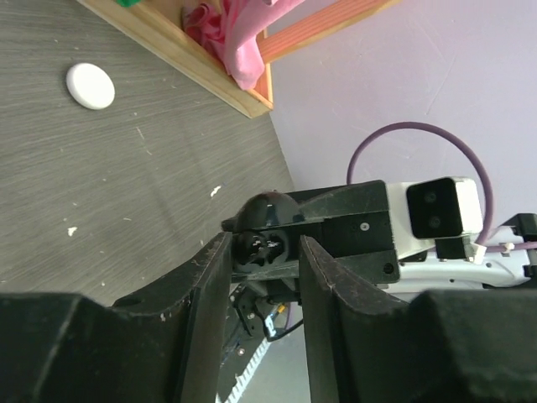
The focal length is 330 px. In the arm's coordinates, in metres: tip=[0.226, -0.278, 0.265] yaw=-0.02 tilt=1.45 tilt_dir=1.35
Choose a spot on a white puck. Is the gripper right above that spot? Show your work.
White puck: at (90, 86)
Going straight down, the gripper lands at: (247, 243)
Offset right in the image ≈ -0.004 m
Offset up in the image ≈ 0.213 m
Image right, in the arm's axes = (cos(yaw), sin(yaw)) = (cos(-0.02), sin(-0.02)) = (1.000, -0.020)
Image up, in the arm's axes = (-sin(yaw), cos(yaw)) = (0.020, 1.000)
Move = offset right × image right + offset up × image up = -0.004 × (1.000, -0.020) + 0.213 × (0.020, 1.000) = (0.000, 0.213) m
New position = tip + move = (0.226, -0.278) + (0.000, 0.213) = (0.226, -0.065) m
Distance to move = √(0.000² + 0.213²) = 0.213 m
Lined up (within 0.02 m)? 0.213 ≥ 0.02, so no
